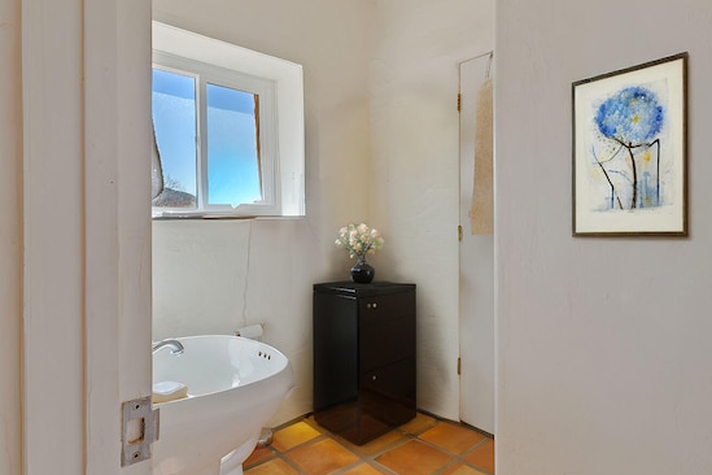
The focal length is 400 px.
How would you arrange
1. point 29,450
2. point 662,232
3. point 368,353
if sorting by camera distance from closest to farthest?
1. point 29,450
2. point 662,232
3. point 368,353

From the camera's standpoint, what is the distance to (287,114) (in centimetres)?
240

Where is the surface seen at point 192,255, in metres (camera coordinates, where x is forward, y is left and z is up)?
(1.97, 0.79, -0.09)

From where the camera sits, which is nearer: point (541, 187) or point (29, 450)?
point (29, 450)

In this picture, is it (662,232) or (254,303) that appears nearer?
(662,232)

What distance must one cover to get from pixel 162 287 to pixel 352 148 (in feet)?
4.60

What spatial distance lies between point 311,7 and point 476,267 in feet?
5.92

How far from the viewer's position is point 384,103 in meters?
2.64

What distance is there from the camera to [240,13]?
2.10 metres

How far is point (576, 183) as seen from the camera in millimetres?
1168

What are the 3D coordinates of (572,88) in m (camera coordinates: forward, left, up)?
(1.17, -0.64, 0.44)

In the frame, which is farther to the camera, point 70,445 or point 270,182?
point 270,182

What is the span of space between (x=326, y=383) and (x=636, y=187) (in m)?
1.82

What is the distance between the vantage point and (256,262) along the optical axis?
2190mm

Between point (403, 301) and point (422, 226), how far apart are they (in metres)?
0.48

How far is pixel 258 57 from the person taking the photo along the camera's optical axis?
2.17 m

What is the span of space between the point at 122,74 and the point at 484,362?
2186 millimetres

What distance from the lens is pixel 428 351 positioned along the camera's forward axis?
8.09 ft

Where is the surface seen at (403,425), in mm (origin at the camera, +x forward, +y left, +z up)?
(2324, -281, -1092)

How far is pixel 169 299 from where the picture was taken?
6.19 feet

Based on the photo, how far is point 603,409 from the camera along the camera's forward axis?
1112 millimetres

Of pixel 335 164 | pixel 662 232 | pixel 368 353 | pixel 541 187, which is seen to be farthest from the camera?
pixel 335 164

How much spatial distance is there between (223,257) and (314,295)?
58 centimetres
